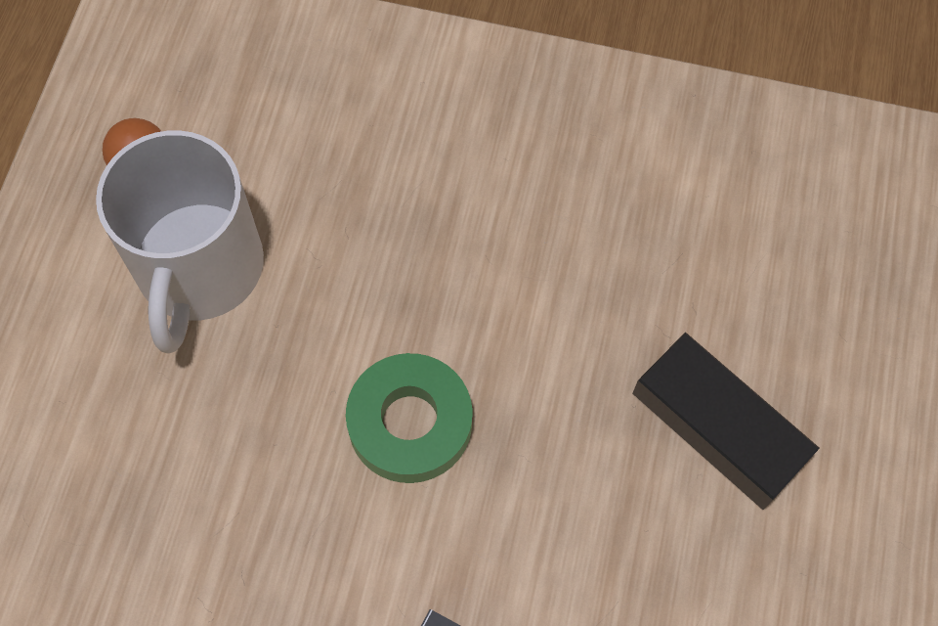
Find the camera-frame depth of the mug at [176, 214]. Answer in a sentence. The estimated depth of the mug at [176, 214] from the camera is 772 millimetres.
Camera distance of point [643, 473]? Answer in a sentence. From the look of it, point [643, 473] is 717 millimetres from the camera.
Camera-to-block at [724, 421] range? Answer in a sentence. The camera sees the block at [724, 421] at a depth of 702 millimetres.
